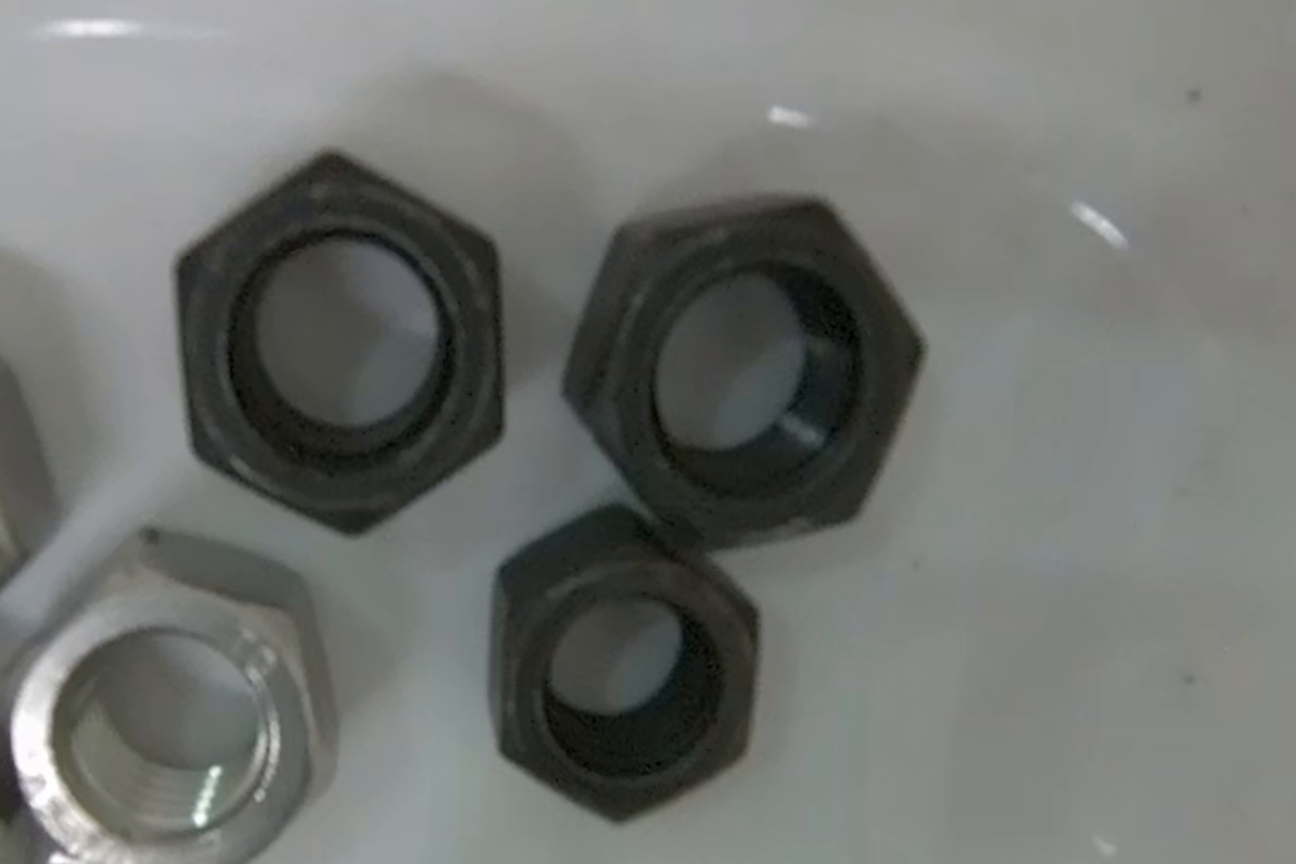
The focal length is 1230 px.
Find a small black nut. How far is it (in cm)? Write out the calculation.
Pixel: (626, 760)
Opposite edges: (493, 663), (758, 663)
Span in pixels = 758 − 493 = 265 px
Physical span ≈ 2.2 cm
Depth = focal length × physical span / span in pixels = 1230 × 2.2 / 265 = 10.2 cm
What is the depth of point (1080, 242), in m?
0.104
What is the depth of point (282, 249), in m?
0.090
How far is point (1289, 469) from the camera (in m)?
0.110
